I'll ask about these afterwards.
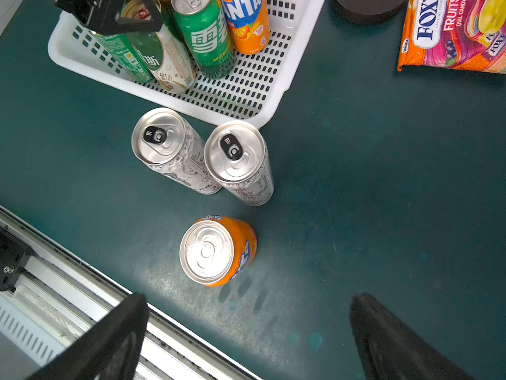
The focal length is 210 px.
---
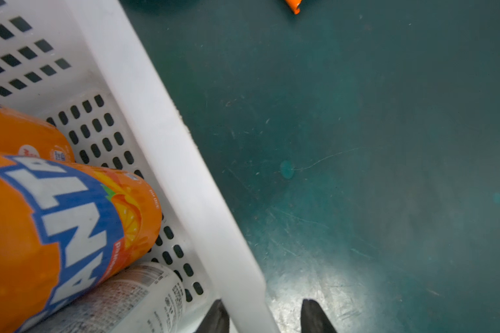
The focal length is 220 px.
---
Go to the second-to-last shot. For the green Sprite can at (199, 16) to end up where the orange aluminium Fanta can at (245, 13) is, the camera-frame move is 5.9 cm right, 2.1 cm up and 2.4 cm forward.
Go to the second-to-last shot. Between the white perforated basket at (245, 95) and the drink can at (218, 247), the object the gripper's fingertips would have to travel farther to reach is the white perforated basket.
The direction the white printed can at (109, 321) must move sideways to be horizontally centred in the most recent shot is right.
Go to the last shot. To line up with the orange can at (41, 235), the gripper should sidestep left.
